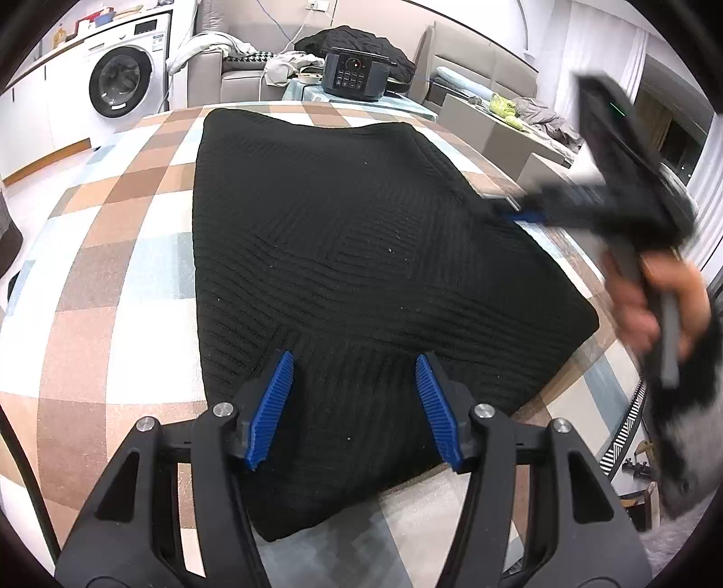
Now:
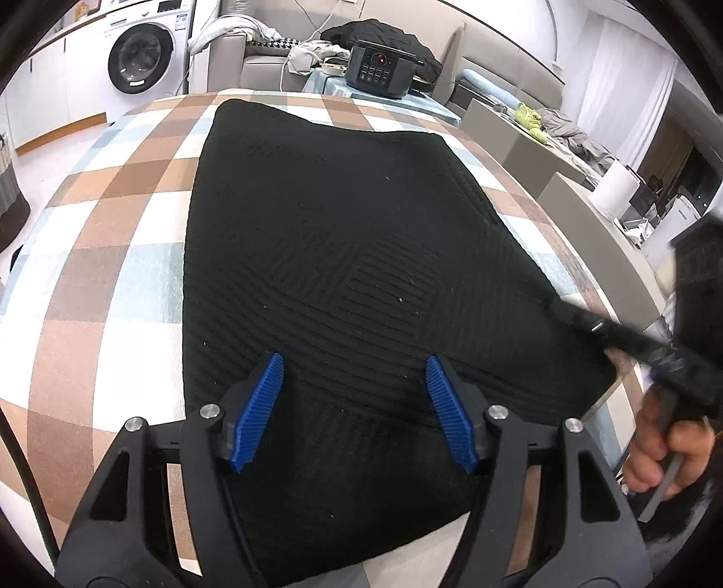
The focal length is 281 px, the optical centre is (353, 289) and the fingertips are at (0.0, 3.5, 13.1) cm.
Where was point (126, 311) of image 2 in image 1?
[138, 294]
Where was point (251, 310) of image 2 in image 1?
[260, 270]
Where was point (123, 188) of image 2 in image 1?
[124, 194]
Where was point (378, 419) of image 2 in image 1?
[381, 349]
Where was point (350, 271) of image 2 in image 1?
[343, 231]
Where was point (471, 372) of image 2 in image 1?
[462, 301]
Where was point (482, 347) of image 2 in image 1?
[469, 280]
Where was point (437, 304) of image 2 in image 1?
[423, 252]
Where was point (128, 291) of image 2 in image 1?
[138, 277]
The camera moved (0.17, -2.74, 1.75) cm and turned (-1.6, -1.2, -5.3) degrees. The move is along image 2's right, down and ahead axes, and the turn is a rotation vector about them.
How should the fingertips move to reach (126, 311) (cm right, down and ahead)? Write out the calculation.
In image 1: (138, 294)
Lens distortion: too large to triangulate
Estimated depth ≈ 12.9 cm
Right of the camera ≈ -13.8 cm
Down from the camera ≈ 1.4 cm
Offset = (right, down, depth) - fingertips = (-13.8, 1.4, 12.9) - (0.0, 3.5, 13.1) = (-13.8, -2.1, -0.2) cm
Is that point where the fingertips would close? no
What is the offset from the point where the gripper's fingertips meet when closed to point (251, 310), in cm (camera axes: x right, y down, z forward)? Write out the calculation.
In image 1: (260, 270)
Lens distortion: small
Corrected for the turn = (260, 270) rotated by (1.6, 1.2, 5.3) degrees = (269, 254)
Parallax in y = 254 - 310 = -56 px
Pixels from centre = 254 - 289 = -35 px
Depth = (focal length * move down - pixels from centre * move ahead) / parallax = (281 * (-2.74) - (-35) * 1.75) / (-56) = (-769.94 - (-61.25)) / (-56) = -708.69 / (-56) = 12.7 cm
Right of the camera ≈ -4.8 cm
Down from the camera ≈ 1.0 cm
Offset = (right, down, depth) - fingertips = (-4.8, 1.0, 12.7) - (0.0, 3.5, 13.1) = (-4.8, -2.5, -0.4) cm
Is that point where the fingertips would close? no
